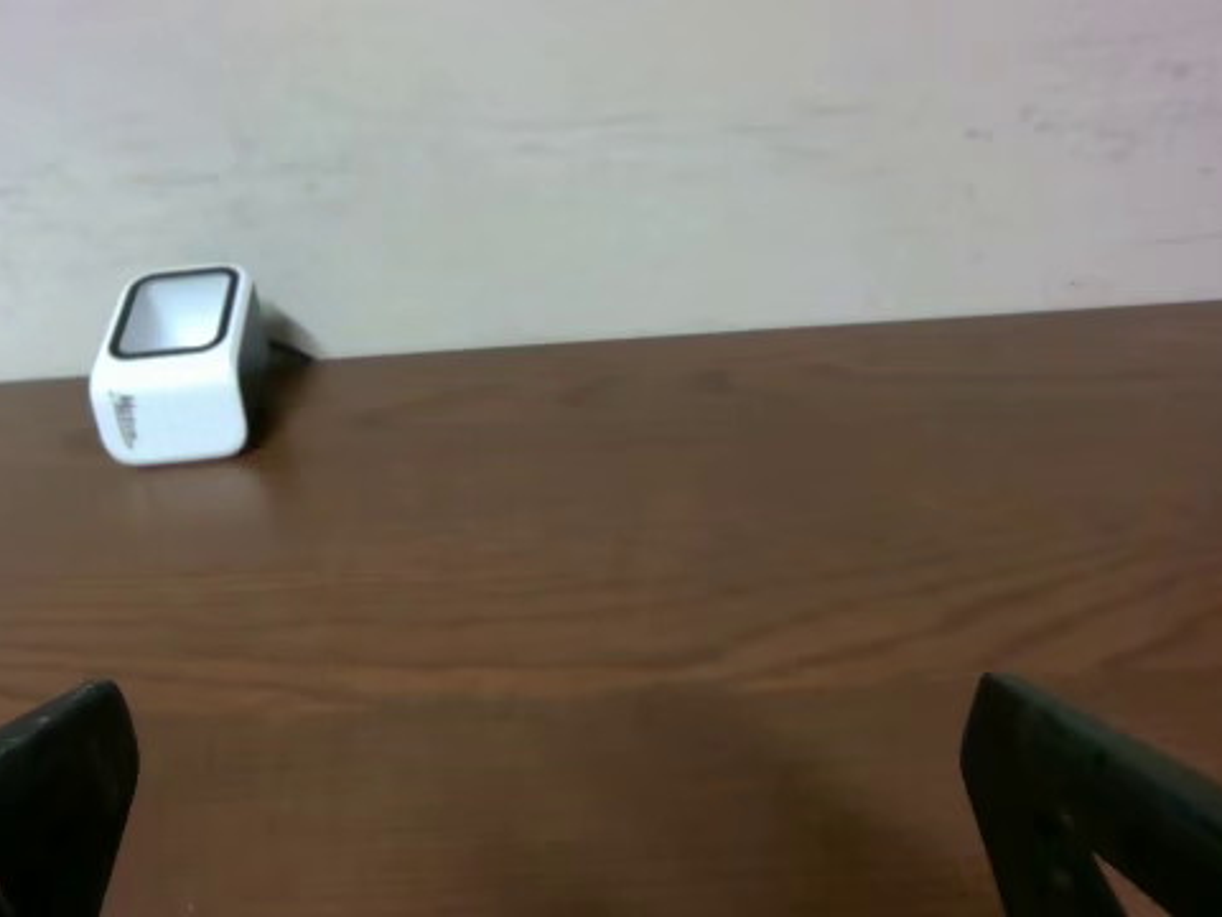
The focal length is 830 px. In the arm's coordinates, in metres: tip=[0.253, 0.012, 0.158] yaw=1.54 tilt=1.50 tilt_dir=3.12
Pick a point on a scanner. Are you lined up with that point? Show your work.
Scanner: at (179, 365)
Going straight down, the gripper lands: below the image
Offset right in the image ~ -0.224 m
Offset up in the image ~ 0.380 m
Image right, in the arm's axes = (cos(yaw), sin(yaw)) = (cos(1.54), sin(1.54)) = (0.031, 1.000)
Image up, in the arm's axes = (-sin(yaw), cos(yaw)) = (-1.000, 0.031)
Move = offset right * image right + offset up * image up = -0.224 * (0.031, 1.000) + 0.380 * (-1.000, 0.031) = (-0.387, -0.212) m
Target = tip + move = (0.253, 0.012) + (-0.387, -0.212) = (-0.134, -0.200) m
Distance to move = sqrt((-0.387)**2 + (-0.212)**2) = 0.441 m
Lined up (within 0.02 m)? 0.441 >= 0.02, so no
